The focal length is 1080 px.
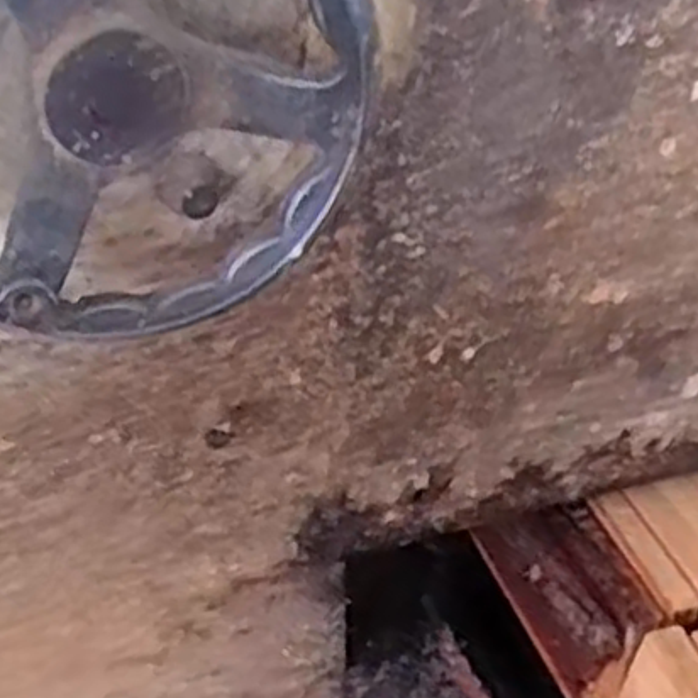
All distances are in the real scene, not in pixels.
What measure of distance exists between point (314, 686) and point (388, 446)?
190mm

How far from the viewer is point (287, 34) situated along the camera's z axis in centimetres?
39.4

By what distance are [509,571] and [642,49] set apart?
321 millimetres

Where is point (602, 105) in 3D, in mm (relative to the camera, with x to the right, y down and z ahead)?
(101, -97, 463)

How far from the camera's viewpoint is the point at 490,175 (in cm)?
46.5

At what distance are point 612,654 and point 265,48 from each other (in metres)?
0.373

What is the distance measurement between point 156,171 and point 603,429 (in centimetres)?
29.0

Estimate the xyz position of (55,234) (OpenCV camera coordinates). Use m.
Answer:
(-0.099, -0.038, 0.362)

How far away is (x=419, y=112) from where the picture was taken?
0.436 m

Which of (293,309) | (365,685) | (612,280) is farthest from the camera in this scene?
(365,685)

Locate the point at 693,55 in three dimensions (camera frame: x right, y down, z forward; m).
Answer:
(0.136, -0.116, 0.463)

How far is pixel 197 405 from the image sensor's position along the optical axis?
19.07 inches

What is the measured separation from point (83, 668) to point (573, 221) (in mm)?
336

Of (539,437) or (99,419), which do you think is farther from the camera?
(539,437)

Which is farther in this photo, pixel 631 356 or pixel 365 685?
pixel 365 685

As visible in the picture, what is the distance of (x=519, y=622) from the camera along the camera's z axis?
63.8 centimetres

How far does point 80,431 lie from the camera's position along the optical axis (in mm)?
472

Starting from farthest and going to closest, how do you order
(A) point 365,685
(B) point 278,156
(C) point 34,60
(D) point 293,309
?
(A) point 365,685
(D) point 293,309
(B) point 278,156
(C) point 34,60

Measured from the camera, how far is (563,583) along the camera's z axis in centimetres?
62.3

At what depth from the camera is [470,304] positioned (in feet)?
1.648

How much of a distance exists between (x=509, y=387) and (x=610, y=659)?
0.544ft

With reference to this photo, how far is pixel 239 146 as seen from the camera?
416 millimetres

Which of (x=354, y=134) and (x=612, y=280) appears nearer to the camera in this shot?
(x=354, y=134)
